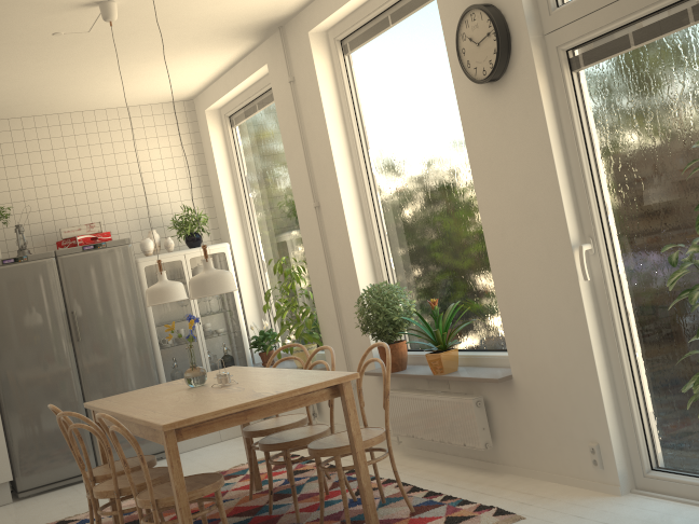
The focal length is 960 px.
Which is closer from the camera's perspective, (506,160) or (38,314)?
(506,160)

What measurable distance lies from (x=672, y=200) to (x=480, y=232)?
151 cm

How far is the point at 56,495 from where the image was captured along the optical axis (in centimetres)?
712

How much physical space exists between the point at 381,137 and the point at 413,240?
686 mm

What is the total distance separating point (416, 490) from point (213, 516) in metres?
1.19

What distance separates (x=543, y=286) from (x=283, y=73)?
298 centimetres

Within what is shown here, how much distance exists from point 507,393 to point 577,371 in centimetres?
62

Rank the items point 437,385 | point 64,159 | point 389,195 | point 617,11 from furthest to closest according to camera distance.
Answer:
point 64,159, point 389,195, point 437,385, point 617,11

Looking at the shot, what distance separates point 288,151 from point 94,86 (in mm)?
1635

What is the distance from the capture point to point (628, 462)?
4212mm

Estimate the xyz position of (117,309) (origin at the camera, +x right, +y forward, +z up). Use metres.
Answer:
(-1.79, 7.57, -0.37)

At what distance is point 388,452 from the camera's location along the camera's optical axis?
15.2 ft

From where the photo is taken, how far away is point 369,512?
4.37 metres

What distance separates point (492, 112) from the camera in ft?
14.8

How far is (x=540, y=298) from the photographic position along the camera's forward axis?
445 centimetres

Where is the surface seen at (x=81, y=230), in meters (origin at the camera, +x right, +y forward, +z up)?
(-2.08, 7.61, 0.25)

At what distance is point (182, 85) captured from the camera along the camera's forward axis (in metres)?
7.83

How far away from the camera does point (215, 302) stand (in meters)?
7.97

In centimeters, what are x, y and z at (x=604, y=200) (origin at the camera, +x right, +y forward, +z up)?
(111, 410, 27)

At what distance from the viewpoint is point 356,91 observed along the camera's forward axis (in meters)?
6.11

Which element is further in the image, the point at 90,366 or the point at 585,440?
the point at 90,366

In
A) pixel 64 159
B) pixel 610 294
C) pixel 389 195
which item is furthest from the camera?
pixel 64 159

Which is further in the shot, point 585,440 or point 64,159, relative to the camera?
point 64,159
